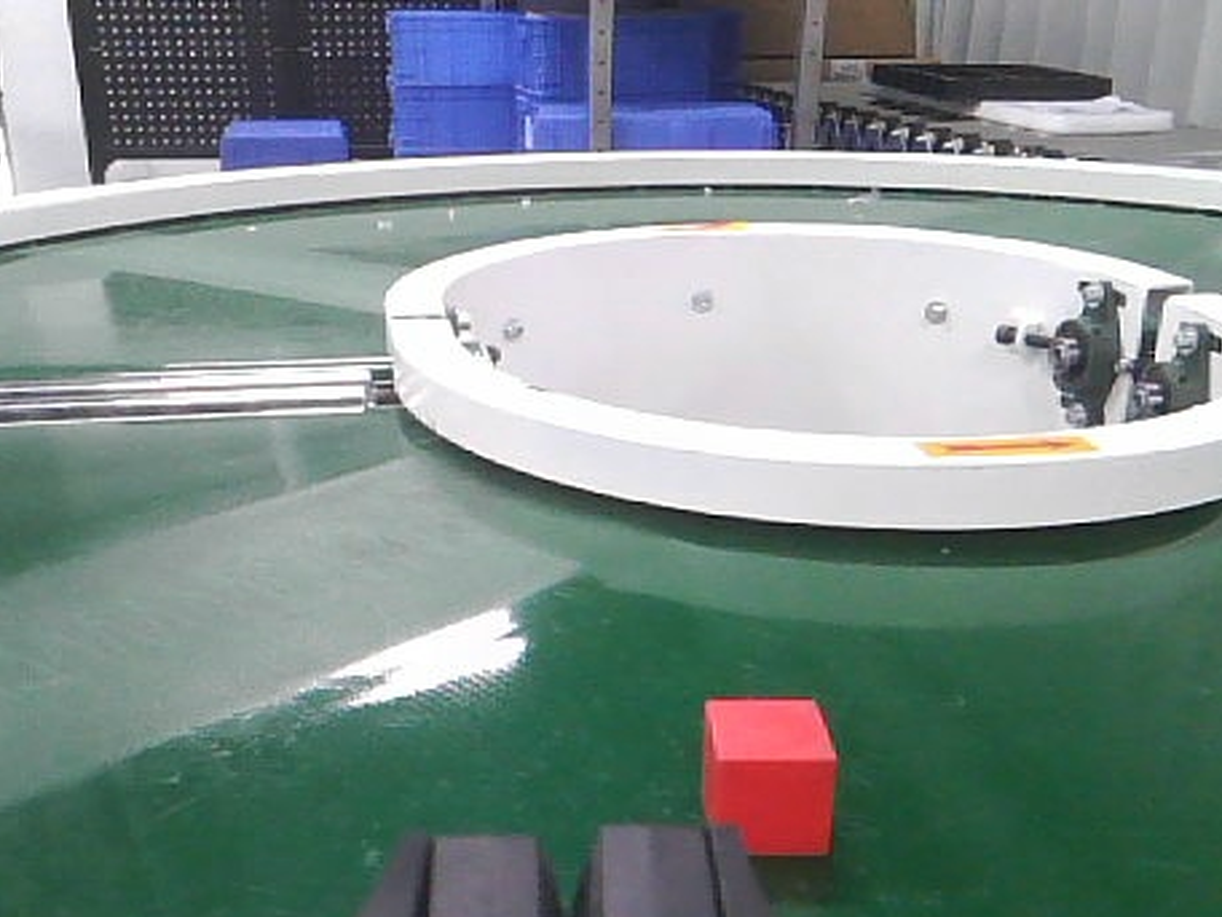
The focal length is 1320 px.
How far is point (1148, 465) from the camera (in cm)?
61.9
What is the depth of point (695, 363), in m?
1.210
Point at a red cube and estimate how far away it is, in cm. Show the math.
Position in the image: (770, 773)
Edges: (770, 698), (770, 856)
Size in pixels = 856 - 698 = 158 px
Actual size: about 4.8 cm
Depth = focal length * actual size / size in pixels = 1320 * 4.8 / 158 = 40.1 cm
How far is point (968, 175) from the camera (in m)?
1.618
